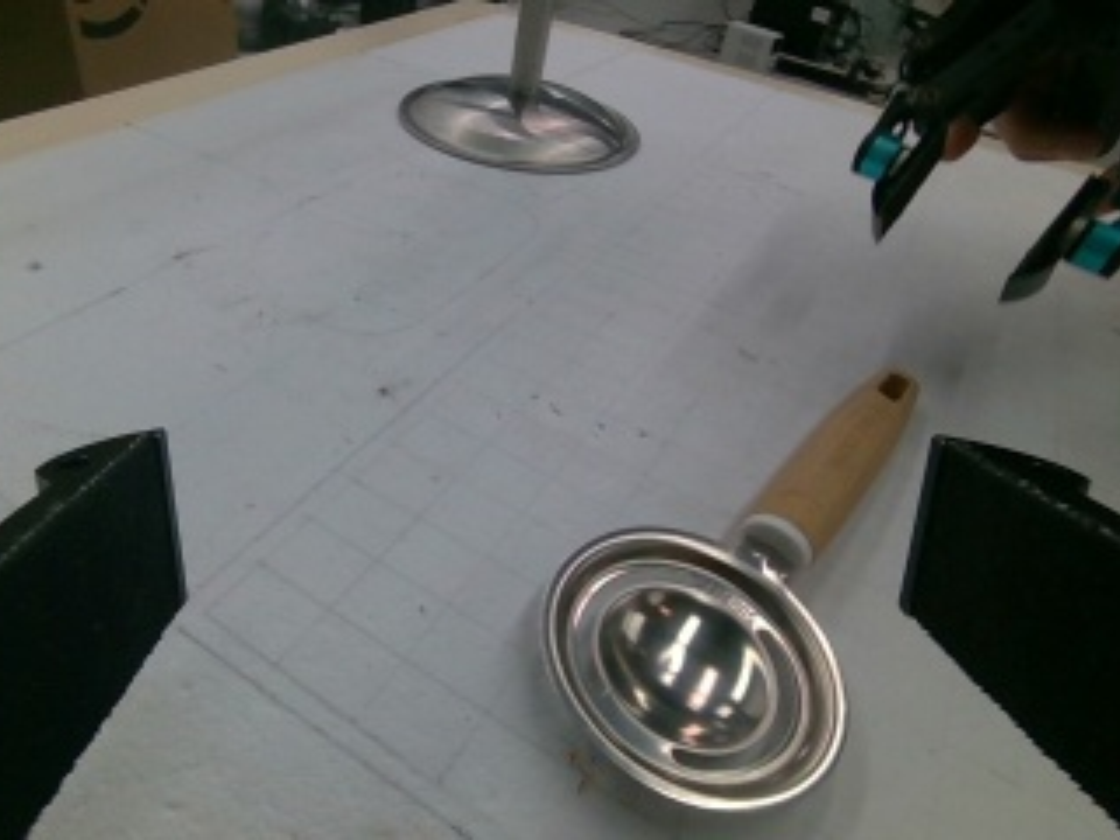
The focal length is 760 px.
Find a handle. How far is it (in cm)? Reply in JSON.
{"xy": [803, 505], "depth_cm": 21.2}
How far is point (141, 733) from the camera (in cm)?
16.3
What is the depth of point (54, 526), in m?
0.07
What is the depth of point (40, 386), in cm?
24.3
